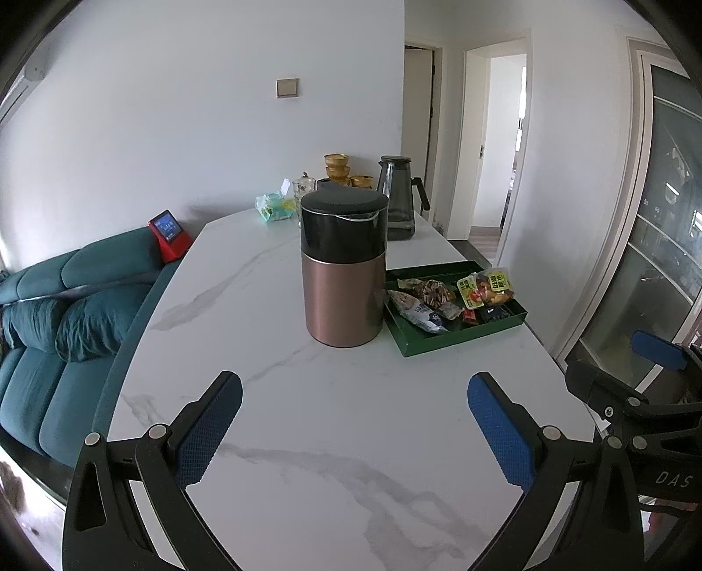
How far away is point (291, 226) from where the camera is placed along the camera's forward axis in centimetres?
87.6

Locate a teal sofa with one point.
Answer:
(66,303)

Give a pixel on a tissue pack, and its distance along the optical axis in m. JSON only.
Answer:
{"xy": [274, 207], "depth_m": 0.874}

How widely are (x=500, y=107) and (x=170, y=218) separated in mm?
2878

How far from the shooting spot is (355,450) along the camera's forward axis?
0.31 m

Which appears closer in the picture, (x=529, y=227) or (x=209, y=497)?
(x=209, y=497)

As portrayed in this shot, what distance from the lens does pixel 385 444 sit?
32.0 centimetres

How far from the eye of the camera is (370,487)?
27.0 centimetres

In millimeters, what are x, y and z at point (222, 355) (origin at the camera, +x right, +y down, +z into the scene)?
(-231, 106, 432)

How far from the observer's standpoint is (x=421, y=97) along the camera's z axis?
193.9cm

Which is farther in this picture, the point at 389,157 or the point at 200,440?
the point at 389,157

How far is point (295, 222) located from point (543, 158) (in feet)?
4.81

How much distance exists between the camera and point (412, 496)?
10.17 inches

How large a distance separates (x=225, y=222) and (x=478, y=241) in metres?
2.54

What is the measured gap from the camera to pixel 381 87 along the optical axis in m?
0.87

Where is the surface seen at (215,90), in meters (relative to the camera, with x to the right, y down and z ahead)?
(-0.556, -0.833, 0.753)

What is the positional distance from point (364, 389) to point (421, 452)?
0.13 meters

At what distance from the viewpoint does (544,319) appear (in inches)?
53.87

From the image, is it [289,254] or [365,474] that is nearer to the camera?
[365,474]
